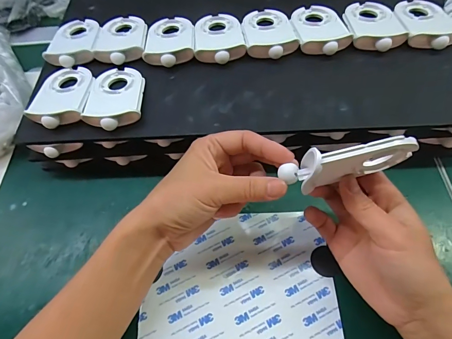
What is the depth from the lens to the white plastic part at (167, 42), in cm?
38.5
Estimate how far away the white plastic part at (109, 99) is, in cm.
34.0
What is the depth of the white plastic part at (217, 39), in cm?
37.3
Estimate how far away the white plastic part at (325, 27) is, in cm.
36.8
